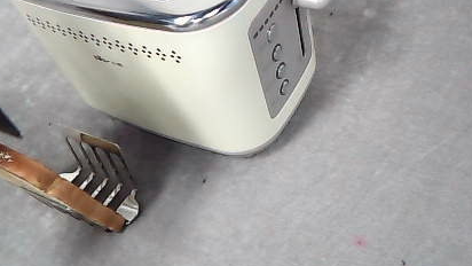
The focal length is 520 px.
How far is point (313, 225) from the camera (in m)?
0.45
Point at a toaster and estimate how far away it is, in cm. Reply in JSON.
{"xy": [174, 24], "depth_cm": 35.5}
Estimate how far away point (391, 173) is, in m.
0.45
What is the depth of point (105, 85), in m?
0.49
